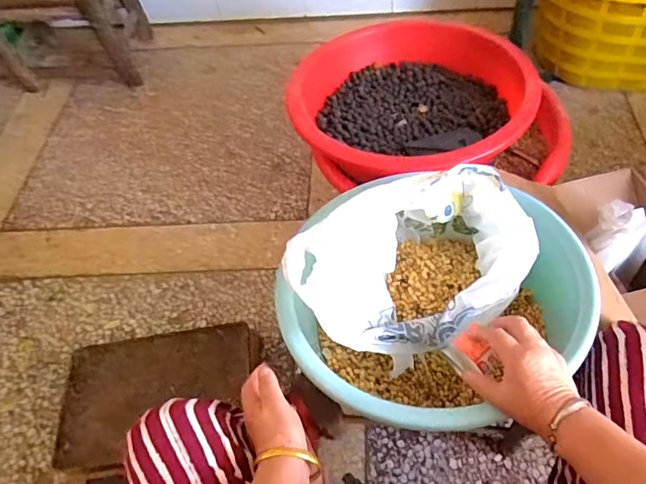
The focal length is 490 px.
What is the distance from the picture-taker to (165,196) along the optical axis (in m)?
1.419

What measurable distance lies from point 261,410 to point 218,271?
0.797 meters

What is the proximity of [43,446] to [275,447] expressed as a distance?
785 millimetres

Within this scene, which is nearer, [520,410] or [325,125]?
[520,410]

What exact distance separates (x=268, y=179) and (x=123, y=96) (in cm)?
61.3

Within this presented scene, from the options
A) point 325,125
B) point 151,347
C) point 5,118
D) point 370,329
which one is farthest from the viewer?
point 5,118

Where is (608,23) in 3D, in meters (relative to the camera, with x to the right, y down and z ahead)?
(0.792, -0.604, 1.308)

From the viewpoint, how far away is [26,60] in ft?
5.633

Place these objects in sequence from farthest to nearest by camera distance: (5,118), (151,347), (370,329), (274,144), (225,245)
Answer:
(5,118), (274,144), (225,245), (151,347), (370,329)

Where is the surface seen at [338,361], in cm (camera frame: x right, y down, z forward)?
(2.2, 15.8, 62.9)

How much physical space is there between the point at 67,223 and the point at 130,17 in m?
0.772

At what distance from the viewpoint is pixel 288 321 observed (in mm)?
580

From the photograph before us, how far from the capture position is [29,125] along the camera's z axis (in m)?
1.660

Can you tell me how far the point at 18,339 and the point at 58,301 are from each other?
114 millimetres

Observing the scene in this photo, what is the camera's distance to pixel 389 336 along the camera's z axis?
0.541 meters

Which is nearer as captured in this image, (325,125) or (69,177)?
(325,125)

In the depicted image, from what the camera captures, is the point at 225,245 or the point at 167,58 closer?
the point at 225,245

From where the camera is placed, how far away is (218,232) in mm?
1328

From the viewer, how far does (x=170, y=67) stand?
1743 millimetres

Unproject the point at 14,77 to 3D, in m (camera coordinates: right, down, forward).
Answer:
(-0.913, -0.482, 1.710)

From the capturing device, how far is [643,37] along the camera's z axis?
130.8cm

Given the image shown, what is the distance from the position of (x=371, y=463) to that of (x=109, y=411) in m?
0.495

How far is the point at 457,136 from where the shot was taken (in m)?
1.015
